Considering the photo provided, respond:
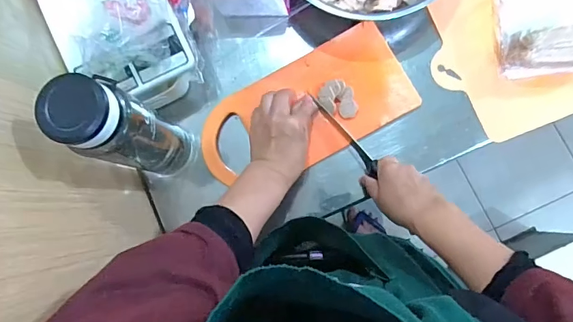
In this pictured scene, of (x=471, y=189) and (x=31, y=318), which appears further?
(x=471, y=189)

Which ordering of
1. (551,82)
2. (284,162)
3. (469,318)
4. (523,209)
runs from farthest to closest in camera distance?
(523,209) > (551,82) > (284,162) > (469,318)

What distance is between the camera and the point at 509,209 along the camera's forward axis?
3.982 ft

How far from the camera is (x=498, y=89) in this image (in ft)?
1.88

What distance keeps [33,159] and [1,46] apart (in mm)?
138

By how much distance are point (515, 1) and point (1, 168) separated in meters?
0.63

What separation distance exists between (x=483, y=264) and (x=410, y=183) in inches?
4.80

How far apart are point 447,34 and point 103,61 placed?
0.45 m

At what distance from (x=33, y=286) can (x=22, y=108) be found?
18.6 centimetres

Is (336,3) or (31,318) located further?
(336,3)

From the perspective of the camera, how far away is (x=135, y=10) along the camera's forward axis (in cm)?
49.8

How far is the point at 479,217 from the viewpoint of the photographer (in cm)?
122.3

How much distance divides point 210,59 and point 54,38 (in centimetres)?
21.4

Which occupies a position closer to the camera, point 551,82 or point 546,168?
point 551,82

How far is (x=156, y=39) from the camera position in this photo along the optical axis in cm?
52.3

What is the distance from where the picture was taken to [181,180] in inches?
23.76

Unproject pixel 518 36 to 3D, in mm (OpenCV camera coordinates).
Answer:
(299, -160, 539)

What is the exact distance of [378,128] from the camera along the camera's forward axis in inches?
22.56

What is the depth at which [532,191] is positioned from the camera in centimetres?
121.5

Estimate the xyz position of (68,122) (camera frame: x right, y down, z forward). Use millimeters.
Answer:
(-190, -34, 365)

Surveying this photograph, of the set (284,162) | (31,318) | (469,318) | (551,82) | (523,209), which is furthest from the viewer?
(523,209)

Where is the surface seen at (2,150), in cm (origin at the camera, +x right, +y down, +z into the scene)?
(-24.8, -0.9, 36.6)

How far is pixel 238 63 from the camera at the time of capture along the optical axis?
62.4 cm
